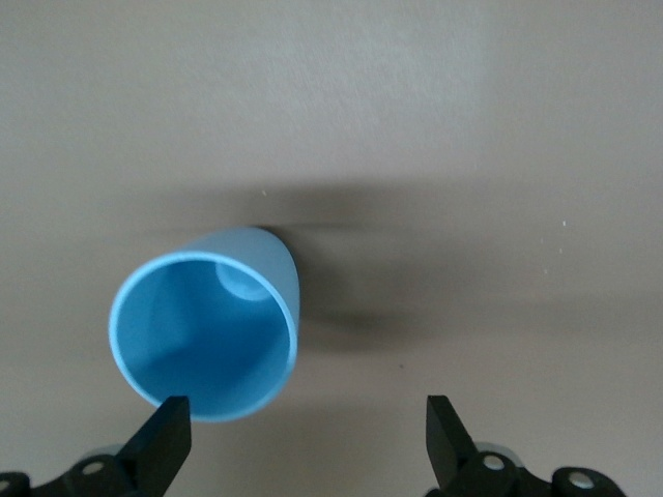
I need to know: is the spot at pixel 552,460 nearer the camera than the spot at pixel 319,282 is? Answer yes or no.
no
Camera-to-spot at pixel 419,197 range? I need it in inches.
9.9in
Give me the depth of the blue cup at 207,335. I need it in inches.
9.6in
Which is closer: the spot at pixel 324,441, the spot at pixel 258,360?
the spot at pixel 258,360
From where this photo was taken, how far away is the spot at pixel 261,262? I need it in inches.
7.5in
